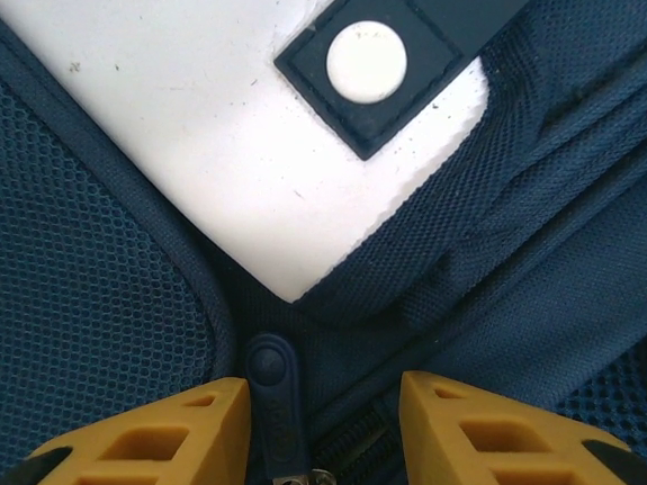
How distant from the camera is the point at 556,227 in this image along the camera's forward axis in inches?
3.45

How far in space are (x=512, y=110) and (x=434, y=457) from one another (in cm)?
6.0

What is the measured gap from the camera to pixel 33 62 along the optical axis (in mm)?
83

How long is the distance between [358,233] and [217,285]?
31 mm

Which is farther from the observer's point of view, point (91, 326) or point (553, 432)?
point (91, 326)

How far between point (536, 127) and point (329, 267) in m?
0.046

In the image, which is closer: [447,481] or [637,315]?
[447,481]

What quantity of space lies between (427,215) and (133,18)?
64 millimetres

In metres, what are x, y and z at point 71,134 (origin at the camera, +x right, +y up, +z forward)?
(-0.049, 0.021, 0.084)

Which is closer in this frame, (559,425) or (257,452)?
(559,425)

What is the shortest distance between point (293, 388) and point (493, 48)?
7.5 cm

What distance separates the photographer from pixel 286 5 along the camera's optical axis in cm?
7.6

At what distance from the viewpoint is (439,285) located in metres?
0.087

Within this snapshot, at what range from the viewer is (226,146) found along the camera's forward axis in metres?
0.080

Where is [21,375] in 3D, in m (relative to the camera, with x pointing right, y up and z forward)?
(-0.064, -0.028, 0.092)

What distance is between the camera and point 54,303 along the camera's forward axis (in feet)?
0.297

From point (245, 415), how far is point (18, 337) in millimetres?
52

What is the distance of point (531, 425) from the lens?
6.9 centimetres

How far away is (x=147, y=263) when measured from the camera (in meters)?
0.089

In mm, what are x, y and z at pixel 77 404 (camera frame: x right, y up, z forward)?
(-52, -34, 91)

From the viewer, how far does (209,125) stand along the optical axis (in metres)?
0.079
